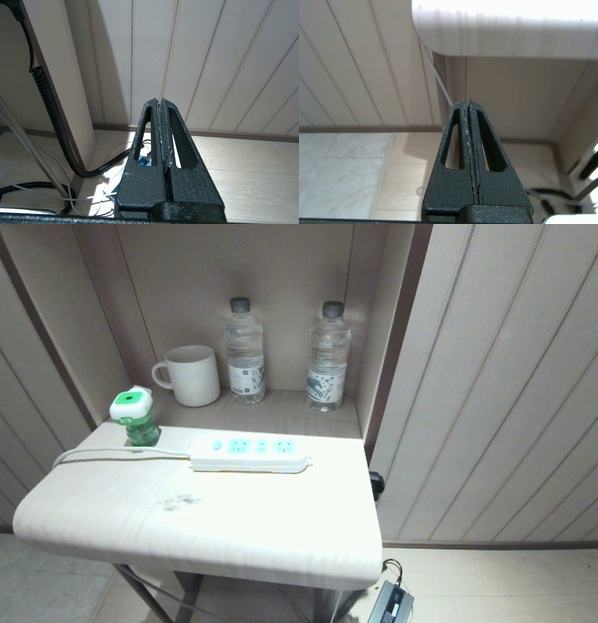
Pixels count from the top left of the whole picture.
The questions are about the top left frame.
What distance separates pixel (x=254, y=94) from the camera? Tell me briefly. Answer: I'd say 81.0 cm.
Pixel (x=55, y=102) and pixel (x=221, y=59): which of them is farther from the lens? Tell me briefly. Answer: Pixel (x=221, y=59) sits farther back.
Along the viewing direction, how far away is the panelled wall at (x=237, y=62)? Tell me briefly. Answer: The panelled wall at (x=237, y=62) sits about 70.1 cm away.
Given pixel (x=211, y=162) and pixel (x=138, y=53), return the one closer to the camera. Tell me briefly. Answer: Pixel (x=138, y=53), by the look of it.
